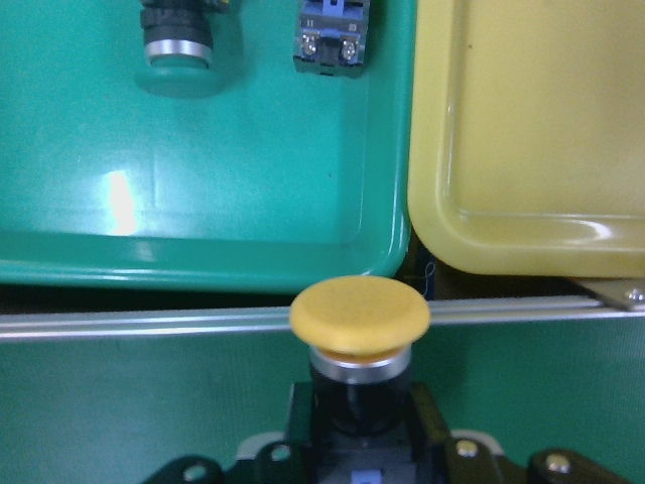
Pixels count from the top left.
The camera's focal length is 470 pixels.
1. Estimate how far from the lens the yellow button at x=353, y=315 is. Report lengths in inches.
Around 5.1 in.
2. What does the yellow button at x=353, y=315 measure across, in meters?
About 0.039 m, judging by the image.
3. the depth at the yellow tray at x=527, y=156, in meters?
Roughly 0.232 m from the viewpoint.
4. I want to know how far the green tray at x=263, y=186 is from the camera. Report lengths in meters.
Roughly 0.238 m from the viewpoint.
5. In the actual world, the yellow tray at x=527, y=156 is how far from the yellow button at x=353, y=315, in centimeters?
About 15.2 cm.
